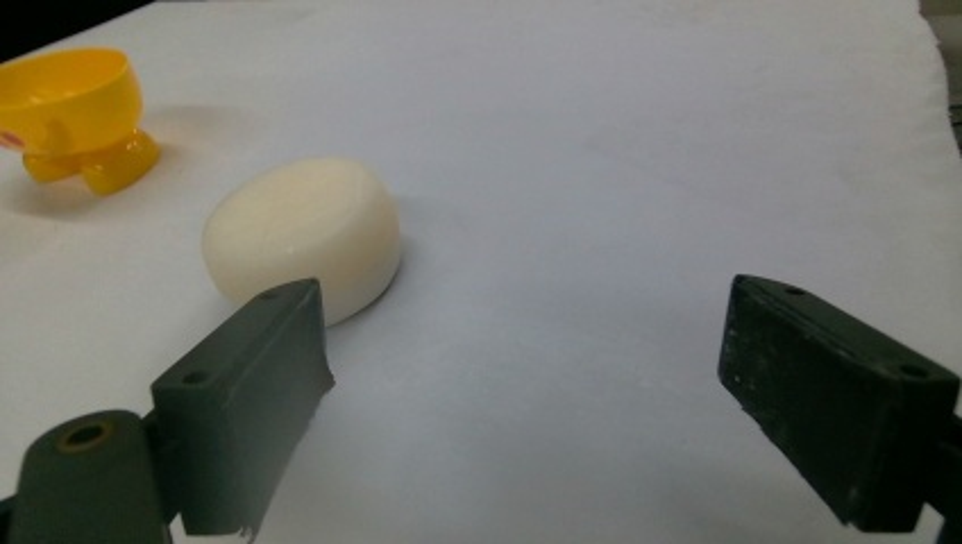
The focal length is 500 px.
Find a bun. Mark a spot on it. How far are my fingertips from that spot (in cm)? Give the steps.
Where the fingertips would meet: pixel (519, 300), depth ≈ 11.2 cm
Bun: pixel (305, 236), depth ≈ 15.7 cm
Ahead = object depth - fingertip depth = 15.7 - 11.2 = 4.5 cm
Right of the fingertips ≈ -6.4 cm
Down from the fingertips ≈ -1.8 cm
Total distance = √(ahead² + right² + down²) = √(4.5² + (-6.4)² + (-1.8)²) = 8.0 cm
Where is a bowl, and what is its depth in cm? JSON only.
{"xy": [71, 112], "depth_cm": 24.4}
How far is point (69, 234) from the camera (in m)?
0.25
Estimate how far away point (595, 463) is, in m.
0.13
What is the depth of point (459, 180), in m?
0.23
